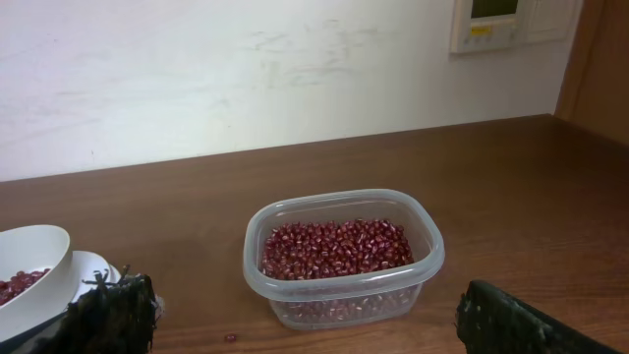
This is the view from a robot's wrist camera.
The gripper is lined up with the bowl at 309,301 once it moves 0.2 cm left and 10.1 cm down.
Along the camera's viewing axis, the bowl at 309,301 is 22.4 cm out.
